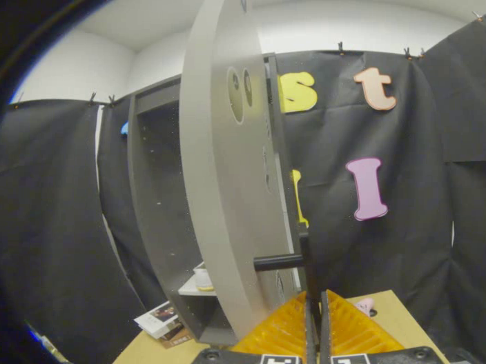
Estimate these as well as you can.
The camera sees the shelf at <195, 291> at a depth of 51.8 cm.
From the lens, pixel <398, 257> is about 80.3 cm away.
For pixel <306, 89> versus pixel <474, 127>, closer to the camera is pixel <474, 127>.
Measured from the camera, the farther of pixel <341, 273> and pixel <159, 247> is pixel <341, 273>.
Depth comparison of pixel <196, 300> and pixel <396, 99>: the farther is pixel <396, 99>.
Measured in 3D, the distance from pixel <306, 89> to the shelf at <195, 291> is 101.5 cm.
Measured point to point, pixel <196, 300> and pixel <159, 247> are 25.1 cm apart.
